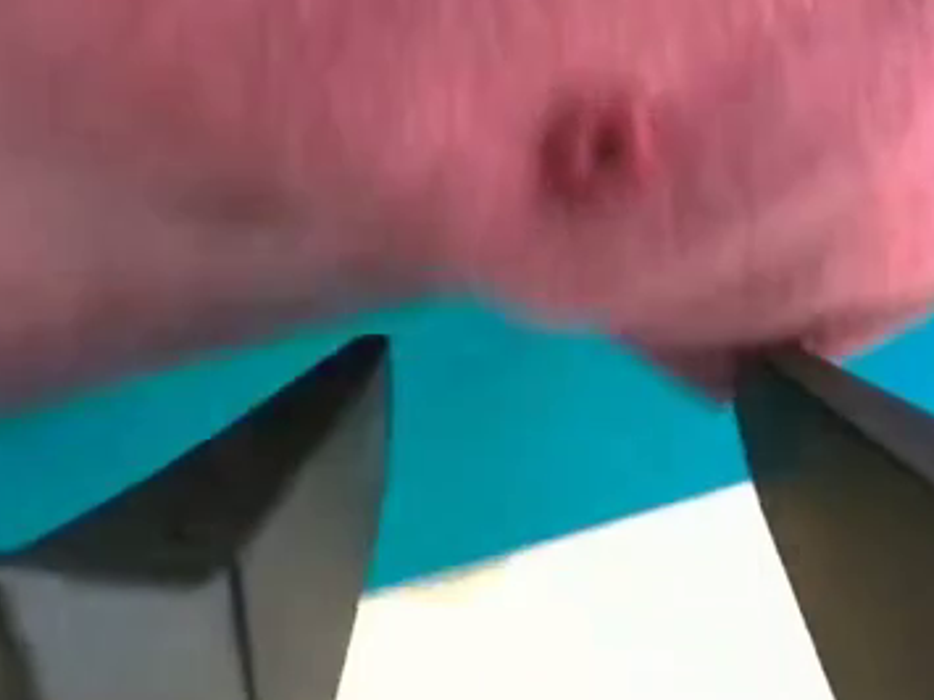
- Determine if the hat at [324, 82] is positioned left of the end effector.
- yes
